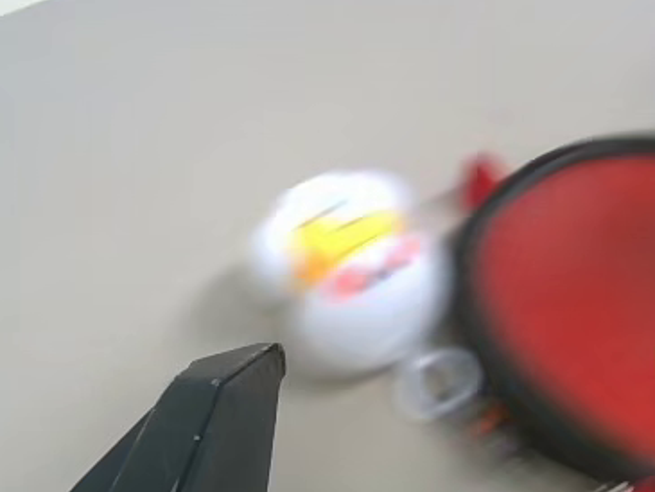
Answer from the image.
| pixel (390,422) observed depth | 212 mm |
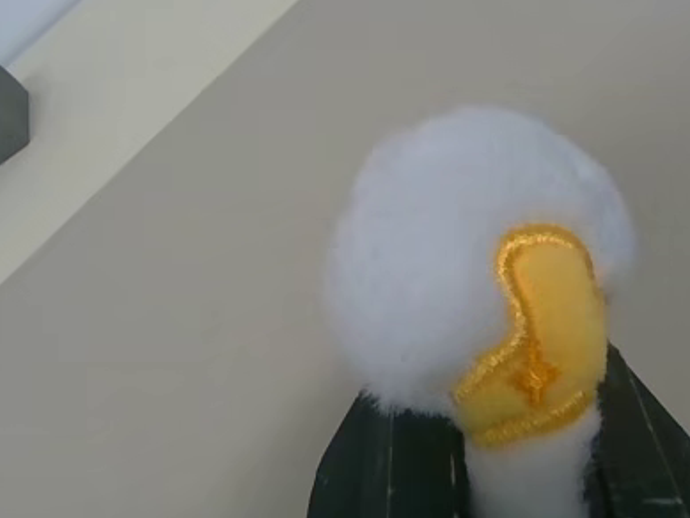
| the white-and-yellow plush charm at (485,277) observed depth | 63 mm |
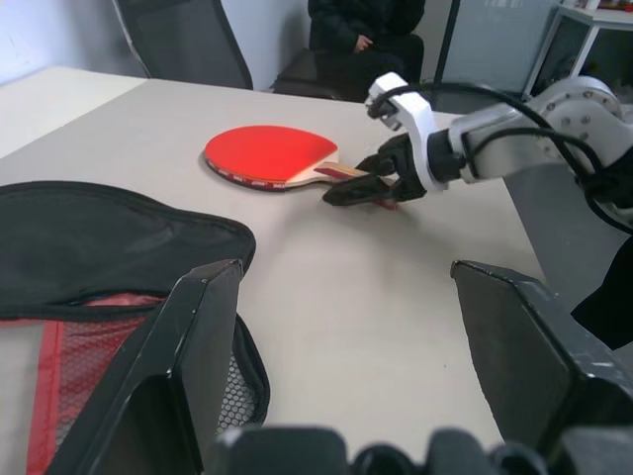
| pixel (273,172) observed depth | 469 mm |
